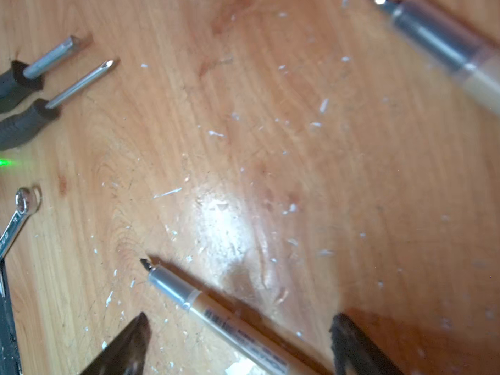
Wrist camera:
The silver wrench at 1,244 closer than 0.2 m to the fingertips? Yes or no?
No
To get my fingers lined up with the beige pen at 230,328, which way and how far do I move sideways, in metres?
The side-to-side move that centers the gripper on the beige pen at 230,328 is 0.003 m left.
Would the hand remain short of the beige pen at 230,328 following a 0.02 m forward move along its axis? Yes or no?
No
